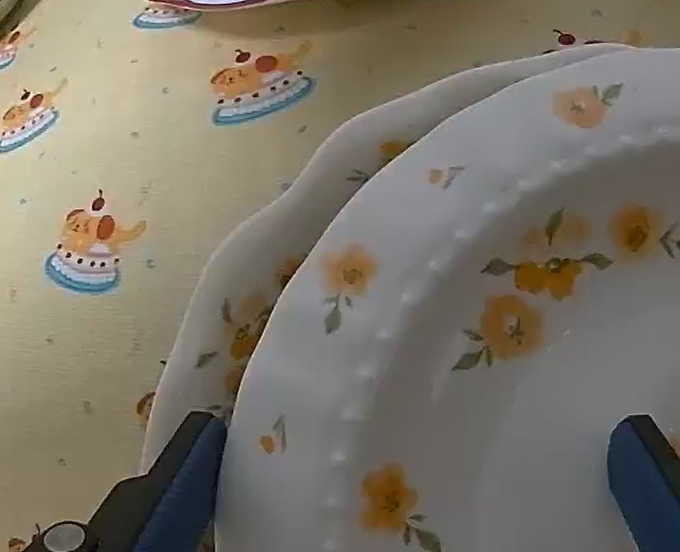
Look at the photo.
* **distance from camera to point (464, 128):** 11.6 centimetres
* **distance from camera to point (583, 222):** 11.1 centimetres
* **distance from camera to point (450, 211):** 11.0 centimetres
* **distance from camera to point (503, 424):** 11.5 centimetres
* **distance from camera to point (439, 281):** 10.8 centimetres
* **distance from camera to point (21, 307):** 19.1 centimetres
